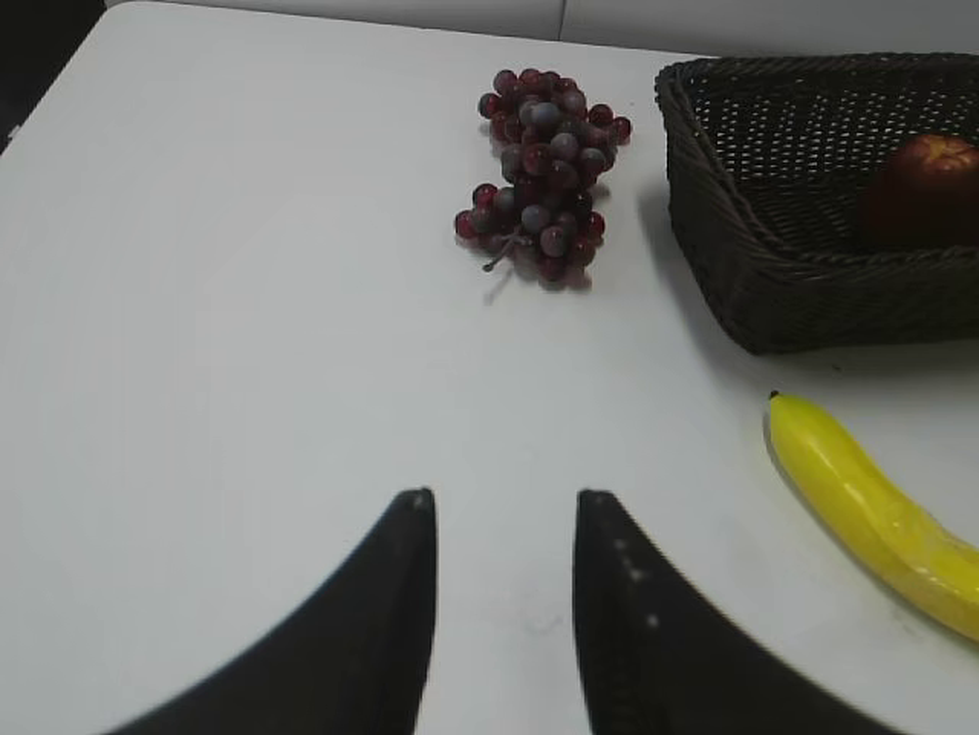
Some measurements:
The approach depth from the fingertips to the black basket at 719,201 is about 29.5 centimeters.
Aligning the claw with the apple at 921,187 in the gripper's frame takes 25.0 centimeters right and 0.0 centimeters up.
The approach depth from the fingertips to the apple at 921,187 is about 35.4 centimeters.
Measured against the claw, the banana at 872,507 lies right.
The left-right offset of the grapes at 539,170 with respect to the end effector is 2.4 centimeters right.
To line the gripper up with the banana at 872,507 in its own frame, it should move 17.4 centimeters right and 12.2 centimeters down.
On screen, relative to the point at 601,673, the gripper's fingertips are higher.
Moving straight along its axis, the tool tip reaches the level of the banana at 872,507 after 20.3 centimeters.
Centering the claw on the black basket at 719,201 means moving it 11.5 centimeters right and 0.3 centimeters up.
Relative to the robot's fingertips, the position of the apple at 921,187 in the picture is higher.
